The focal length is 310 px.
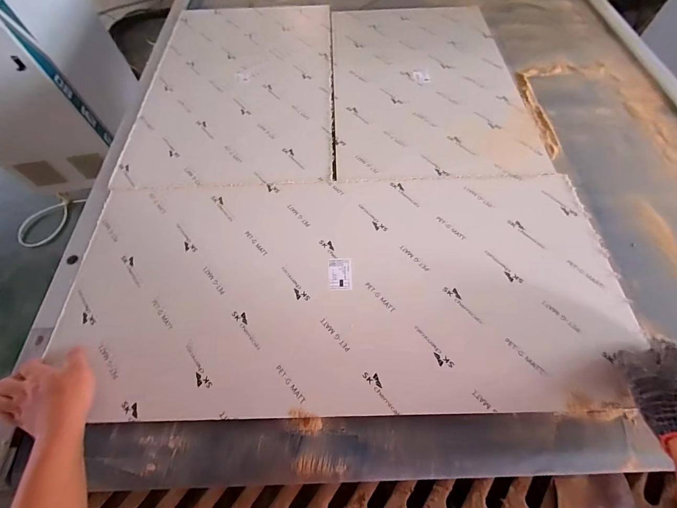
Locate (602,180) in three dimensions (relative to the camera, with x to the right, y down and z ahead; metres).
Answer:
(0.575, -0.160, 0.679)

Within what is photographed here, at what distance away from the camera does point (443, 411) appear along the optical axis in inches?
17.70

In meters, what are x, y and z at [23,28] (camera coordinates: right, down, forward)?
(-1.265, -0.904, 1.252)

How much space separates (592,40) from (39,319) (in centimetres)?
153.4

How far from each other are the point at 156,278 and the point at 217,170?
0.265m

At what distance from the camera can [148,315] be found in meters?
0.529

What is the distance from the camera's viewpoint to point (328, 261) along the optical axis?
22.27 inches

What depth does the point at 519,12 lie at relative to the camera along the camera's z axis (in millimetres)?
1026

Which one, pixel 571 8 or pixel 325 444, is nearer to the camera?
pixel 325 444

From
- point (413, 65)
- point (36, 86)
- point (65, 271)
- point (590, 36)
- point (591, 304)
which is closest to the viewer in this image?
point (591, 304)

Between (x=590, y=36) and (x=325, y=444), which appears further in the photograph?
(x=590, y=36)

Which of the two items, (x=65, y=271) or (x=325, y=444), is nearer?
(x=325, y=444)

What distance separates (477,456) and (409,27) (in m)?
1.116

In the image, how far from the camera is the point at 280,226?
606 mm

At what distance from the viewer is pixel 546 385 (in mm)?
460

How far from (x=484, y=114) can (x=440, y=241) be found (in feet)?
1.280

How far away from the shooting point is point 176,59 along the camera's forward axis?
900 millimetres

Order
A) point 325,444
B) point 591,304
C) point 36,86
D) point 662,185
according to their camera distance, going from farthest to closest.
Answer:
point 36,86 > point 662,185 > point 591,304 > point 325,444

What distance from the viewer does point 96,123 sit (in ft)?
5.267

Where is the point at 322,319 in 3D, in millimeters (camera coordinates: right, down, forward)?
(-27, 108, 516)

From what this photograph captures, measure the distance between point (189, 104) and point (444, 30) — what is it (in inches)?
30.45

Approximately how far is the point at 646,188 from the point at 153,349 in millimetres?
1020

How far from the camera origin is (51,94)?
1.396 metres
